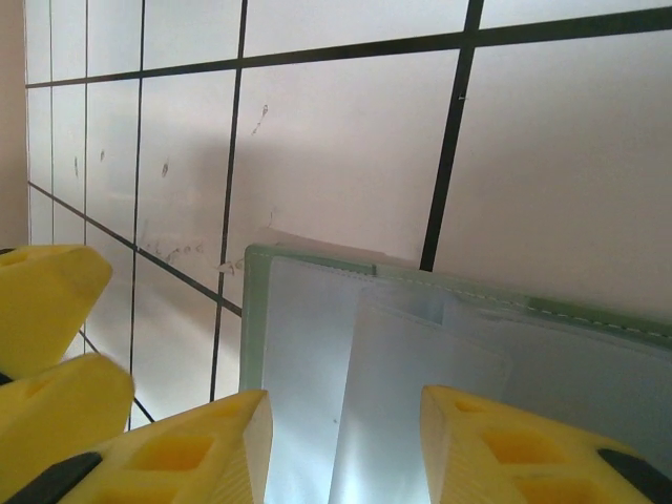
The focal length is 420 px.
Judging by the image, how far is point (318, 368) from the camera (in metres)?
0.139

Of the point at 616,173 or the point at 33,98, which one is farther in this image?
the point at 33,98

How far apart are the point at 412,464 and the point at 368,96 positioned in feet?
0.341

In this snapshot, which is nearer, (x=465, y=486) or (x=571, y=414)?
(x=465, y=486)

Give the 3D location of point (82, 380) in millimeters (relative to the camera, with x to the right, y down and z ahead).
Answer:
(-57, 28, 92)

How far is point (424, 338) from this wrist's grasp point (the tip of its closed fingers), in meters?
0.028

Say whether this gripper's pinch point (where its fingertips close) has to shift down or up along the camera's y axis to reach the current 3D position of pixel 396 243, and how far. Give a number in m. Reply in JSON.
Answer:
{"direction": "up", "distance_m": 0.038}

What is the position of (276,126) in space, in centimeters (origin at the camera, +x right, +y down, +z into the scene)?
(-2.1, -4.7, 15.1)

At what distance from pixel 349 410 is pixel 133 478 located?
75 millimetres

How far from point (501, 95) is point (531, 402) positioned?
7.0 centimetres

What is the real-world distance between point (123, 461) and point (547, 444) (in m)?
0.067

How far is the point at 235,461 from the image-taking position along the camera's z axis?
0.218 feet

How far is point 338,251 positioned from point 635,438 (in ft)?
0.285

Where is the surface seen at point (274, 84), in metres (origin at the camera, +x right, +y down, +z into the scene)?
(-0.022, -0.063, 0.151)

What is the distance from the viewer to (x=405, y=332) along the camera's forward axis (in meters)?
0.110

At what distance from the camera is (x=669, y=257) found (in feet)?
0.248

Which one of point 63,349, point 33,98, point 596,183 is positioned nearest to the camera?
point 596,183

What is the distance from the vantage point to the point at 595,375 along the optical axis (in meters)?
0.084

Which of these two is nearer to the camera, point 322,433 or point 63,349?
point 322,433

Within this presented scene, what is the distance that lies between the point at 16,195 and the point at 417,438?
54.8cm

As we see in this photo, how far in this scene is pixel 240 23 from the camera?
0.533 ft

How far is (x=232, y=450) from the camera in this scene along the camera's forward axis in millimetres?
65

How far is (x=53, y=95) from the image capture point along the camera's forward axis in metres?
0.361

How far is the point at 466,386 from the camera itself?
0.330ft

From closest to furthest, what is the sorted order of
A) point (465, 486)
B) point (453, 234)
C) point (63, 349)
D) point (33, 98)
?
point (465, 486), point (453, 234), point (63, 349), point (33, 98)

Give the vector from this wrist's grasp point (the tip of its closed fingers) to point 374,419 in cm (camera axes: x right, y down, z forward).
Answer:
(0.9, 1.2, 2.4)

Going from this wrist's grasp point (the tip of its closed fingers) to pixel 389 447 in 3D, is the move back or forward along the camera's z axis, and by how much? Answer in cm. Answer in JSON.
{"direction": "forward", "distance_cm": 2.1}
